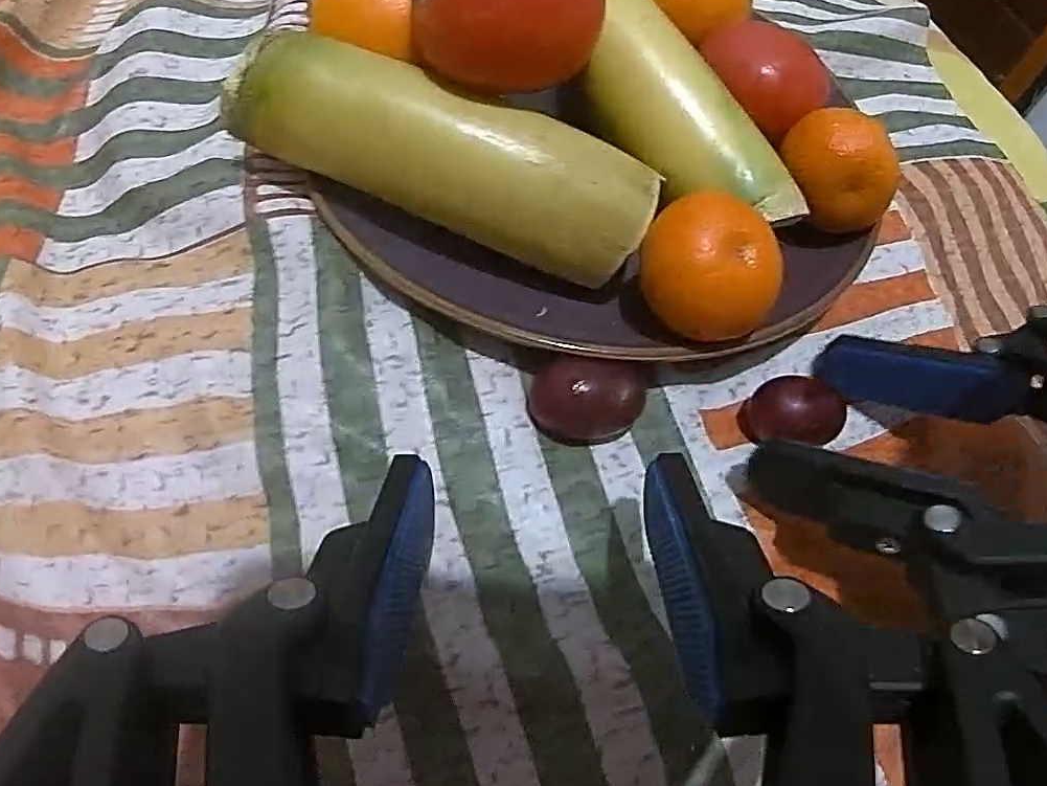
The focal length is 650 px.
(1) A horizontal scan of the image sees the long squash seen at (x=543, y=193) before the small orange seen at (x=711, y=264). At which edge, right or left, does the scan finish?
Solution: right
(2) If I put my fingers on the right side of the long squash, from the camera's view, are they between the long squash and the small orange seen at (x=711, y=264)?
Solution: yes
